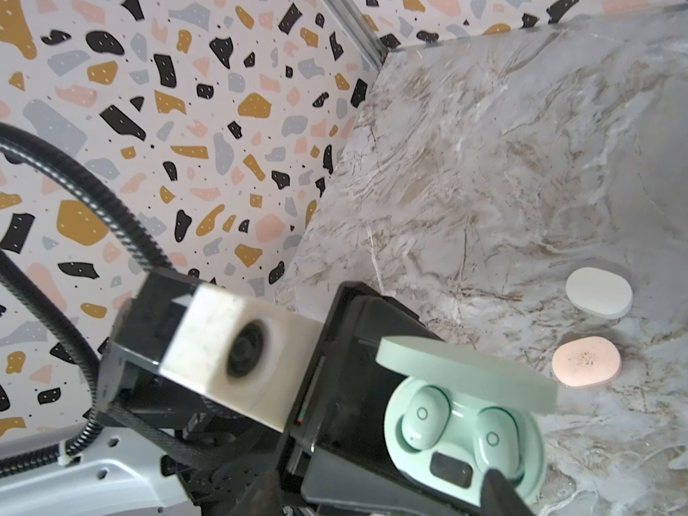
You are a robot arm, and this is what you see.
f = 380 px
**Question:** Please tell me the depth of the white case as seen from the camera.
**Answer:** 35.5 centimetres

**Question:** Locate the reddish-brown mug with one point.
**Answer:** I can't answer that: there isn't a reddish-brown mug in the photo.

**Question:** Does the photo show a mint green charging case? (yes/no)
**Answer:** Yes

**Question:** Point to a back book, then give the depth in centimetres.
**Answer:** I don't see the back book anywhere in the frame.

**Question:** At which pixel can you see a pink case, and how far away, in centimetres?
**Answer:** [586, 362], 33.8 centimetres

